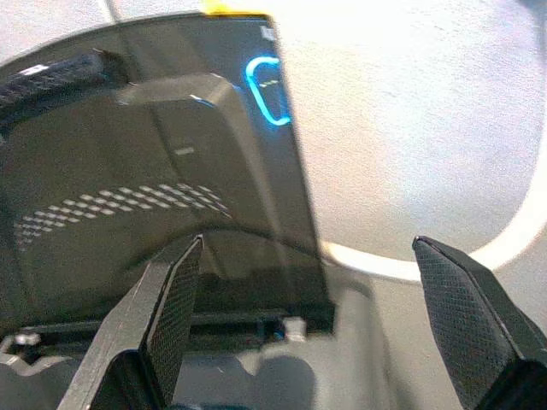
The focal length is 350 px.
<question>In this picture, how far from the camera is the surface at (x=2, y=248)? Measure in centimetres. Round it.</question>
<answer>approx. 39 cm</answer>
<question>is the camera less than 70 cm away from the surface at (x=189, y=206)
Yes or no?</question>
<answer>yes</answer>
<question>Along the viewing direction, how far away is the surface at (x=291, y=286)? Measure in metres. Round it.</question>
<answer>approx. 0.31 m</answer>
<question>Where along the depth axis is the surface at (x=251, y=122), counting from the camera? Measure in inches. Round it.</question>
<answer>approx. 11 in</answer>
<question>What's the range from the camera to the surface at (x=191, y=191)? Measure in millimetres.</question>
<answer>approx. 309 mm</answer>
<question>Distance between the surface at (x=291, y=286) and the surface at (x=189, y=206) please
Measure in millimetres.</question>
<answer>approx. 117 mm</answer>
